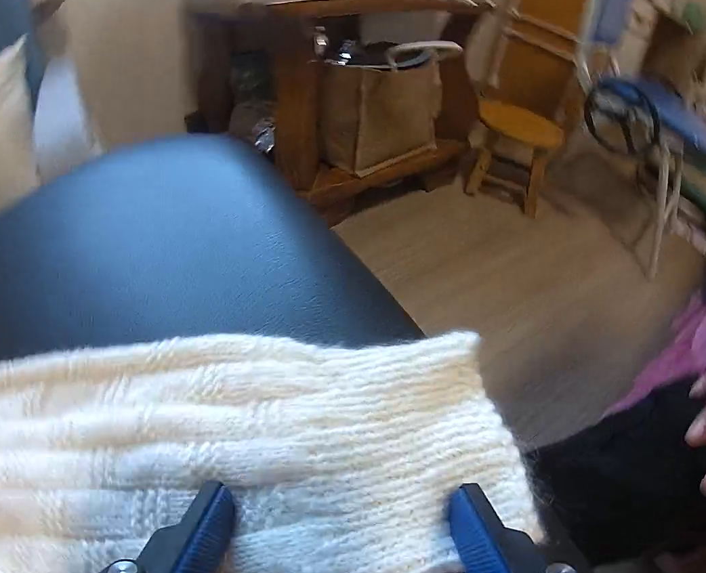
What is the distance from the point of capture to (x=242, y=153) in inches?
9.09

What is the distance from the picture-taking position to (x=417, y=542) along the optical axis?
3.70 inches

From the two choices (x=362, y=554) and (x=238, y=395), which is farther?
(x=238, y=395)

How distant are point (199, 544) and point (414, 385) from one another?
3.04 inches

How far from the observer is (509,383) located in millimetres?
739

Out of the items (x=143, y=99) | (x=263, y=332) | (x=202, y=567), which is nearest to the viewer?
(x=202, y=567)

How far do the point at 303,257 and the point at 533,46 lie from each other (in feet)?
4.742

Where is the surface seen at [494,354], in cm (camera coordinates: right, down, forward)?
(27.9, 12.6, 78.2)

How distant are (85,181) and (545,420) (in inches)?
30.54

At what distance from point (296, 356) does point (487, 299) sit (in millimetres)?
812

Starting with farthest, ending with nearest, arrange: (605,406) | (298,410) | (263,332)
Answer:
(605,406) > (263,332) > (298,410)

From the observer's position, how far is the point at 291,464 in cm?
10.3

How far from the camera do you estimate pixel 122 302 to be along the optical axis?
0.148 meters

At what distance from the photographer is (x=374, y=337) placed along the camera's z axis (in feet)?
0.481

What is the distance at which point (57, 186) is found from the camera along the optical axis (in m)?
0.208

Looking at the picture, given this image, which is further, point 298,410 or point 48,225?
point 48,225

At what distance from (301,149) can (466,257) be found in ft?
1.452

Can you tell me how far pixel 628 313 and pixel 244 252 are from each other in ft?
3.400

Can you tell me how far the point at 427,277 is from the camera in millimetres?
905

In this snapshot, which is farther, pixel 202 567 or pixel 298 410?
pixel 298 410

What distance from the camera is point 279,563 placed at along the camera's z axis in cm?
8.7

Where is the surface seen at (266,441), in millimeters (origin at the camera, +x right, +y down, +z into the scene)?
(-24, 42, 106)

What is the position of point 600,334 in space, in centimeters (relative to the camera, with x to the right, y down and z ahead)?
(57.0, 8.3, 83.8)
